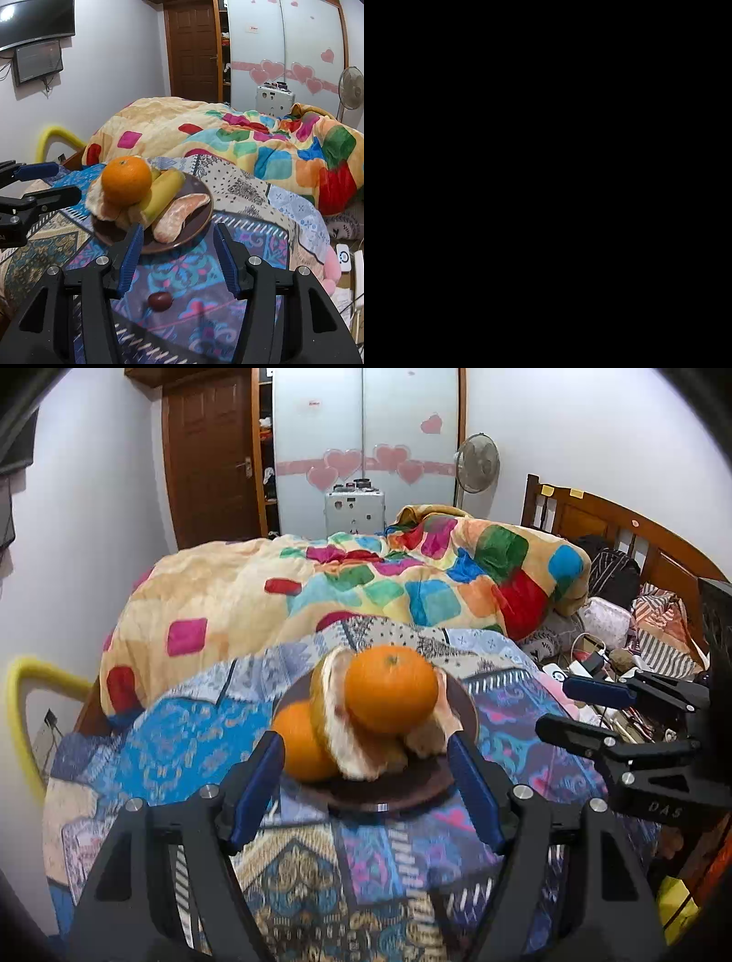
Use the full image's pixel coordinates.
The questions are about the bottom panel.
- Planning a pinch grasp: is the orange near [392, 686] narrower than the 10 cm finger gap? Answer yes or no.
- Yes.
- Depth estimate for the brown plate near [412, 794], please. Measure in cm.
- 19.6 cm.
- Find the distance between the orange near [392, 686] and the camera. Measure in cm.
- 16.6 cm.
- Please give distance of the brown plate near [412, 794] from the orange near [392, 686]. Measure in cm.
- 9.3 cm.
